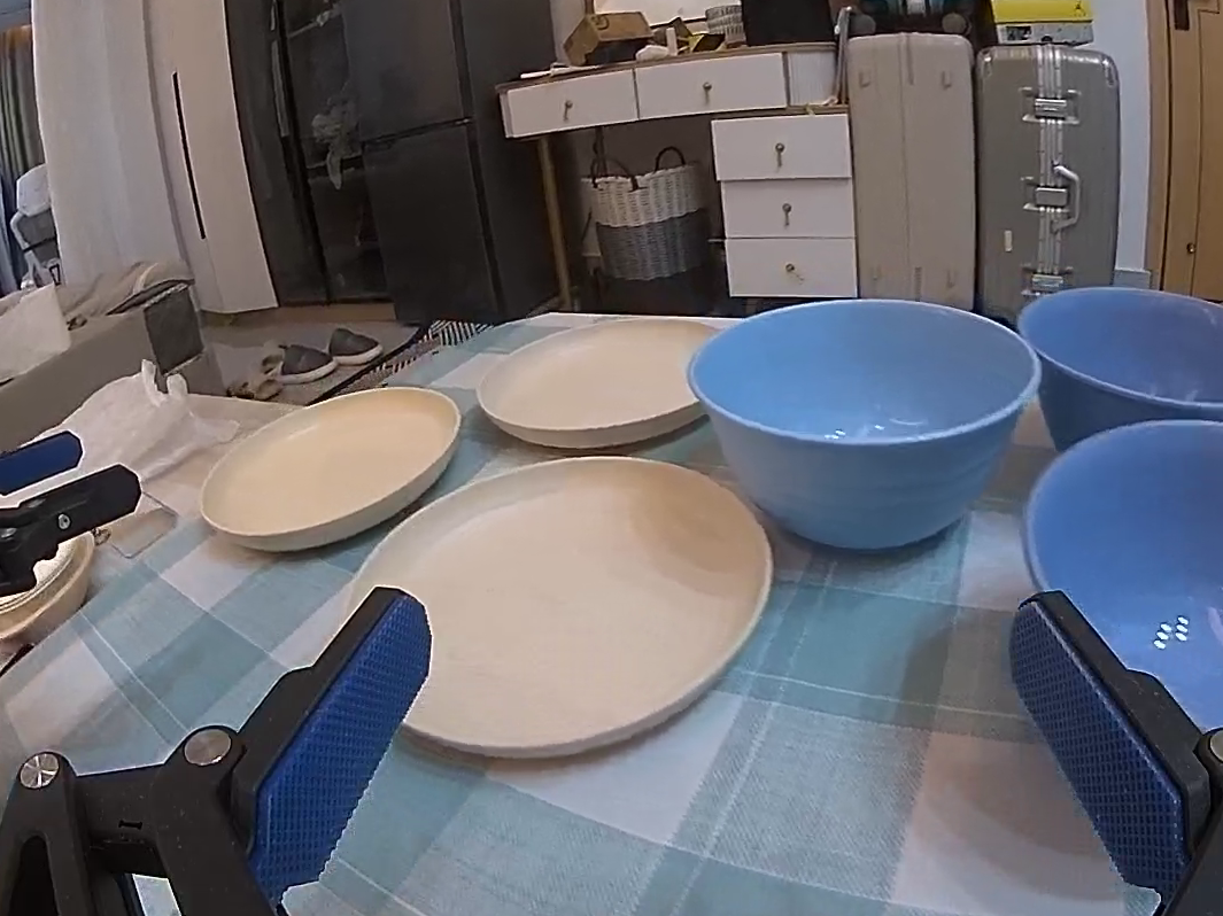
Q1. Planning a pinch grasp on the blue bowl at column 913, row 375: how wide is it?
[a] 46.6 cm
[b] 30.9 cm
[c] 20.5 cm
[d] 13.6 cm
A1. d

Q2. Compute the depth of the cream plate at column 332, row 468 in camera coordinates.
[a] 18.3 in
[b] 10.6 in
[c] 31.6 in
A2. a

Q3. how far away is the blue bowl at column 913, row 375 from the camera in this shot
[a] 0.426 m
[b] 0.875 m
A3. a

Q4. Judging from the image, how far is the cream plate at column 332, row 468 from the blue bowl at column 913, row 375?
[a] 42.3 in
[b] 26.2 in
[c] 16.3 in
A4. c

